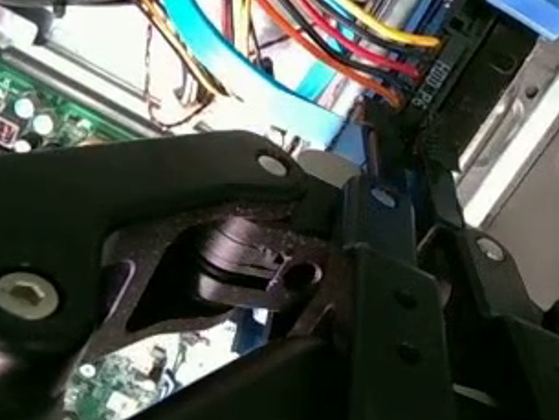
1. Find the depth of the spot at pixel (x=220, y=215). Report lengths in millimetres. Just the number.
102
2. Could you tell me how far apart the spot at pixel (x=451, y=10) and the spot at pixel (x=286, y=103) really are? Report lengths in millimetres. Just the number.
40
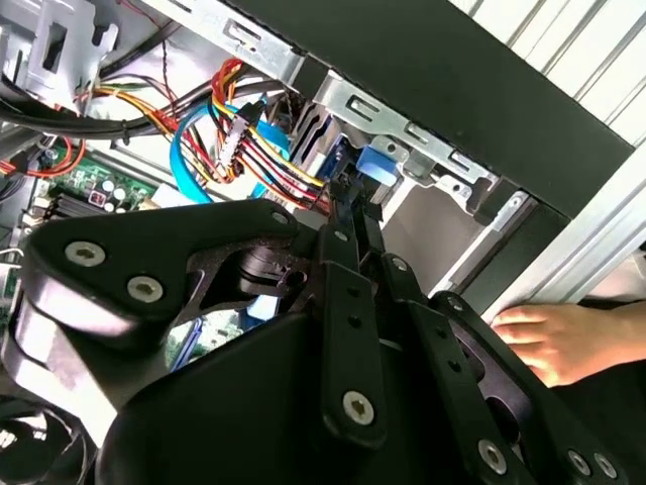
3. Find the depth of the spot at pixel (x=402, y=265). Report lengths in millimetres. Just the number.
127
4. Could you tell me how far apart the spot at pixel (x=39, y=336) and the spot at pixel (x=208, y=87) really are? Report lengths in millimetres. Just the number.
191
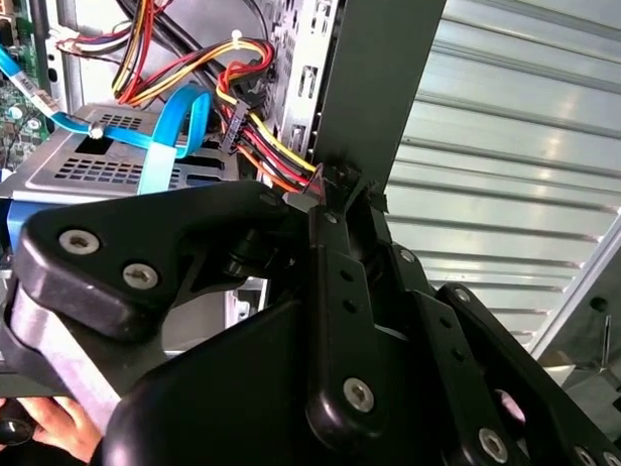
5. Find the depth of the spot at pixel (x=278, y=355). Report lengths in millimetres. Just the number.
75
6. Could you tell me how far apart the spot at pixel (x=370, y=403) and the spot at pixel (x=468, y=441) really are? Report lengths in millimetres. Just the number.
18
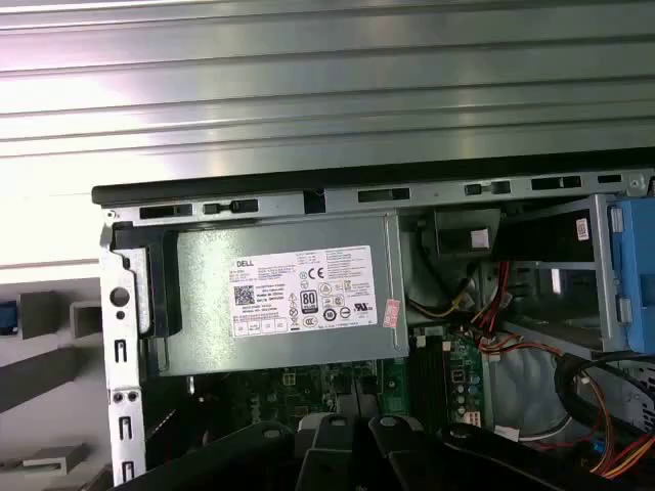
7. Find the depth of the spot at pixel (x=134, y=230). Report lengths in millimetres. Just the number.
203
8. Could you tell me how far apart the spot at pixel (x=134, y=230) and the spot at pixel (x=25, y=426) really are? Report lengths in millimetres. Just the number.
282
